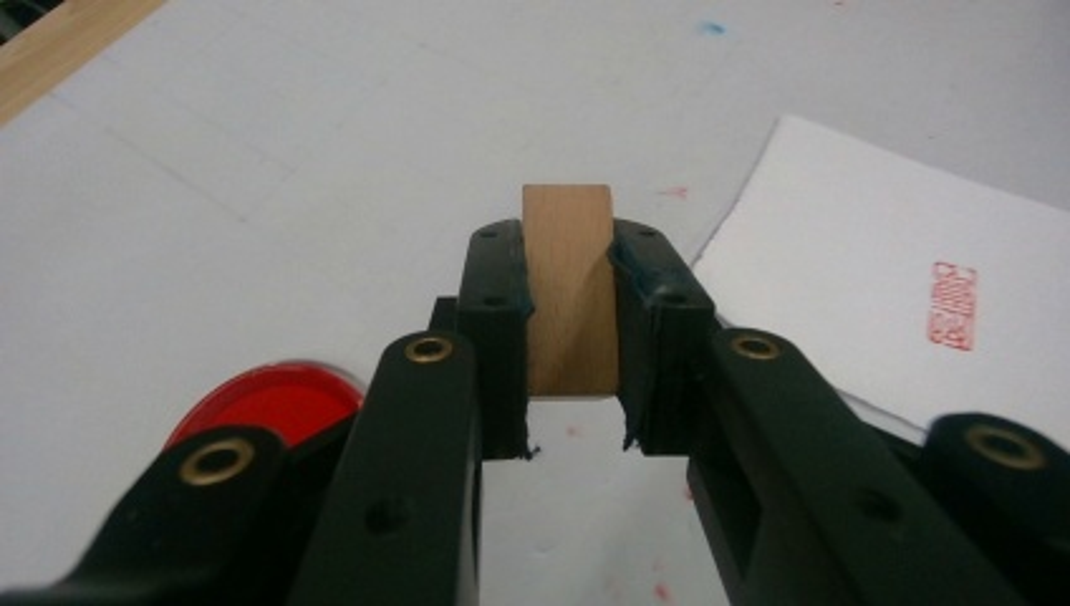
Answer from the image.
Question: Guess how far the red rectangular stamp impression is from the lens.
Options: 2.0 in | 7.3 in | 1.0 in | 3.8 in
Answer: 7.3 in

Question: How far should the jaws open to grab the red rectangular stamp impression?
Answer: 0.5 in

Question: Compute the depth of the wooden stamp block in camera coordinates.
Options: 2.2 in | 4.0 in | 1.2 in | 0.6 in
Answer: 4.0 in

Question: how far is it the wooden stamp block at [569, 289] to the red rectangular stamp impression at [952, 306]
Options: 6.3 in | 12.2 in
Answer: 6.3 in

